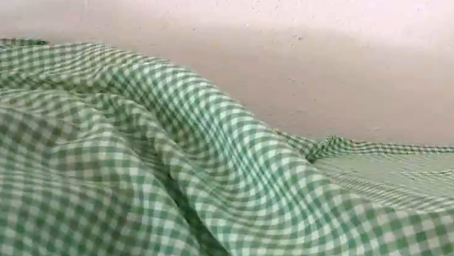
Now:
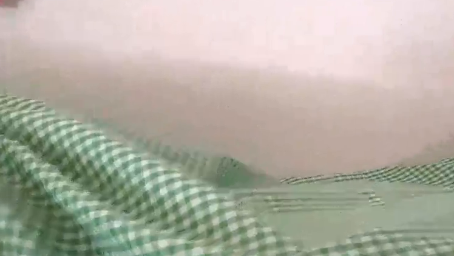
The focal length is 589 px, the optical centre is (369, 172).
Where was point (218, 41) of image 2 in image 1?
[309, 13]
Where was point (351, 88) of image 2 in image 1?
[438, 62]
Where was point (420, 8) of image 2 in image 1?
out of view
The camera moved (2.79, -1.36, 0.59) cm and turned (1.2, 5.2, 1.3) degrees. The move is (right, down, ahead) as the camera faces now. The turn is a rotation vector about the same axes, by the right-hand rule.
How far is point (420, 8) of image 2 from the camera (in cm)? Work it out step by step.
Match in image 1: out of view, so can't triangulate
Estimated depth ≈ 55.6 cm
